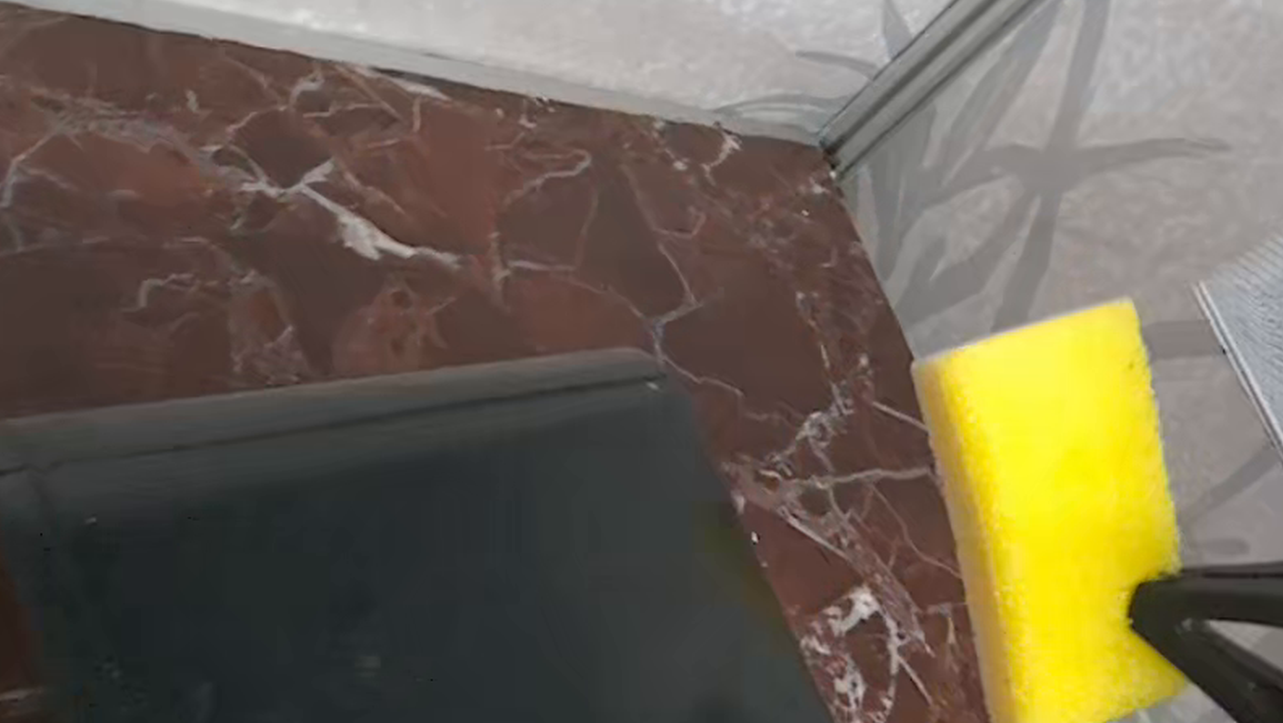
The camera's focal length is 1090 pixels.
Report the depth value at the bright yellow sponge at pixel (1034, 402). Use millimeters. A rough figure will do. Digits only.
Answer:
320
Longest visible extent of the bright yellow sponge at pixel (1034, 402)? Use millimeters. A rough figure will do. Digits only.
Answer:
115
